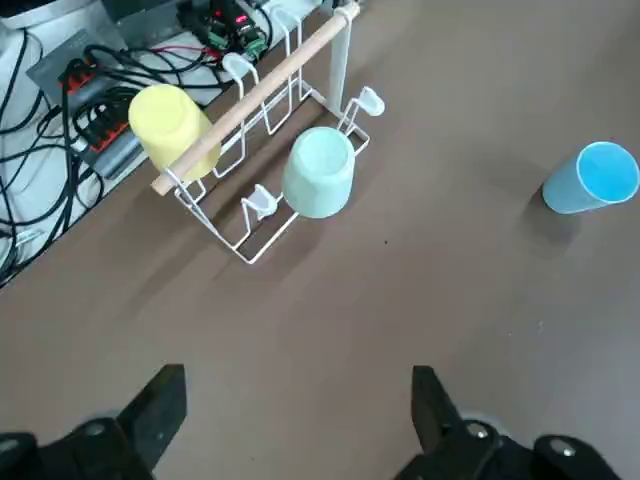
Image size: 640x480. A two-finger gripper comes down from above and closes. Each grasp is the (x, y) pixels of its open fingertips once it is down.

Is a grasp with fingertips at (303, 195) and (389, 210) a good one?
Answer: No

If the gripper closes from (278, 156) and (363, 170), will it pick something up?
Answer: Yes

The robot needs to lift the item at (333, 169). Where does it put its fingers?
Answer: [[275, 164], [361, 178]]

